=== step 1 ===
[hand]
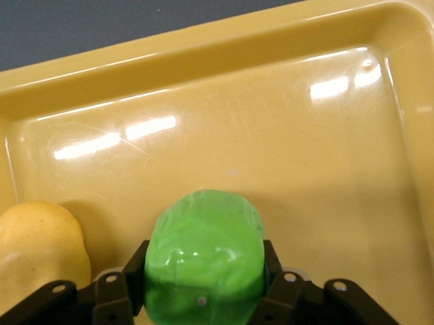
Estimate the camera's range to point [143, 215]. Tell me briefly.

Approximately 0.192 m.

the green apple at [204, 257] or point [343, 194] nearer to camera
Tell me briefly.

The green apple at [204, 257] is closest.

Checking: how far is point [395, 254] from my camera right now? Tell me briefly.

0.183 m from the camera.

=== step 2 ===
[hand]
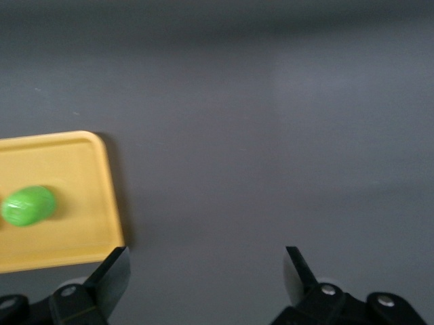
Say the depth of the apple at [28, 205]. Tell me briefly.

The apple at [28, 205] sits about 0.476 m away.

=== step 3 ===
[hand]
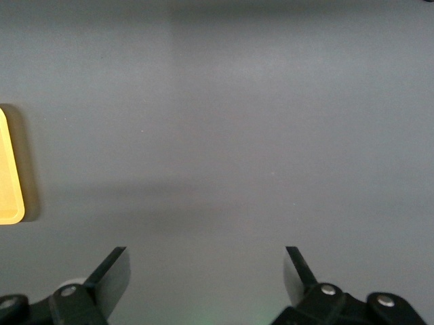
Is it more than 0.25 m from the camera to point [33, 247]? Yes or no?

yes

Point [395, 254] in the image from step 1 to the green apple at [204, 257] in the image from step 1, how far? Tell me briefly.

Straight line: 0.150 m.

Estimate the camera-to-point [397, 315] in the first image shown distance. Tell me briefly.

It's 0.182 m away.

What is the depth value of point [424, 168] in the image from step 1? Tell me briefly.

Maybe 0.177 m.

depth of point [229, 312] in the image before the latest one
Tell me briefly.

Somewhere near 0.598 m.

